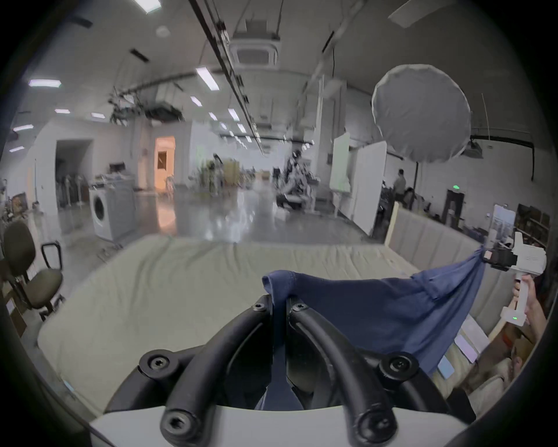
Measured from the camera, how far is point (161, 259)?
742mm

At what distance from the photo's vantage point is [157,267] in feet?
2.192

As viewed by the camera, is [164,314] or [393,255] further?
[393,255]

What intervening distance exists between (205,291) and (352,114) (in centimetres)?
737.8

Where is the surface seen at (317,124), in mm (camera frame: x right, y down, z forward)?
(1450, -3756, 5410)

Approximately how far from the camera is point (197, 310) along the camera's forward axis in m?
0.496

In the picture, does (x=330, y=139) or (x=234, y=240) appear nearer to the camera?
(x=234, y=240)

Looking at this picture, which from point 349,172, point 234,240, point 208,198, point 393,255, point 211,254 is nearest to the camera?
point 211,254

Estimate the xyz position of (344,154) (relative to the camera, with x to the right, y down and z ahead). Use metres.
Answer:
(1.649, -1.764, 3.726)

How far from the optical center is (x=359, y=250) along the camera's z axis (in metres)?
1.140

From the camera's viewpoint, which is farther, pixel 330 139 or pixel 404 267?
pixel 330 139

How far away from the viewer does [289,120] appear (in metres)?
6.802

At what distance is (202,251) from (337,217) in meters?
3.689

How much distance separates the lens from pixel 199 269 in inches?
28.95

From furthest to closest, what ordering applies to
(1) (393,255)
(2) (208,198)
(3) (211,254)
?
(2) (208,198), (1) (393,255), (3) (211,254)

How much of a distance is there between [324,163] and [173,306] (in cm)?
600.9

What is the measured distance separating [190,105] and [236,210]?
589.7 centimetres

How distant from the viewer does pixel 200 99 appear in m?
5.308

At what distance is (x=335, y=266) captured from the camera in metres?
0.903

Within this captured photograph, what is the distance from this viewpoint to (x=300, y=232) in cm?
279.1

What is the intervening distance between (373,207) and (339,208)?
5.758 feet

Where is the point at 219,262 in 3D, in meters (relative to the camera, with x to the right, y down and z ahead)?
(-0.316, 0.201, 0.823)

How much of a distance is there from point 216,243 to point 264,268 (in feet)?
1.291
